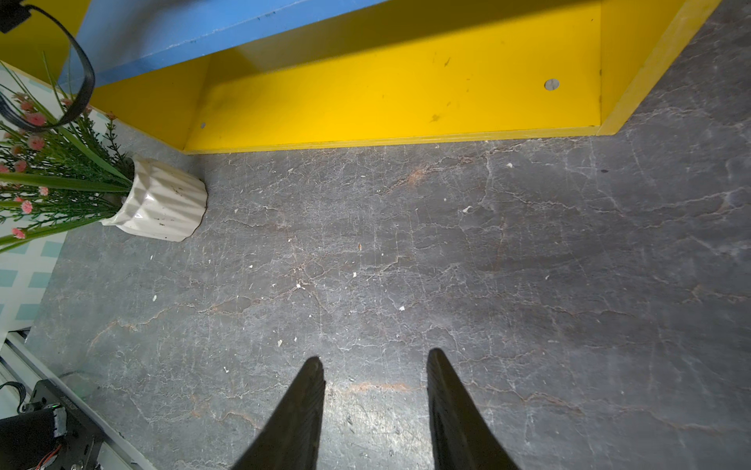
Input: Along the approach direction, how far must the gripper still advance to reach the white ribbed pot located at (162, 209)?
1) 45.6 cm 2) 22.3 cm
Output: 2)
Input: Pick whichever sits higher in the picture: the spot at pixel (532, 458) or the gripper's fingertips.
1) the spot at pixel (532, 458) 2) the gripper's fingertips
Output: 2)
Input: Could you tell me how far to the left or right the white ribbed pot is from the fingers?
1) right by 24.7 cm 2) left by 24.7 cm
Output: 2)
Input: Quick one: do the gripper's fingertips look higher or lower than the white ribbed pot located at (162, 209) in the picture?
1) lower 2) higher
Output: 1)
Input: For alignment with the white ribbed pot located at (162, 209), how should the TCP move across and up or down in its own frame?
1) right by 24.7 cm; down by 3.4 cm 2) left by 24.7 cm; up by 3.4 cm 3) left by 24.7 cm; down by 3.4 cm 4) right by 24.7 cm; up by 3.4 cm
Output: 3)
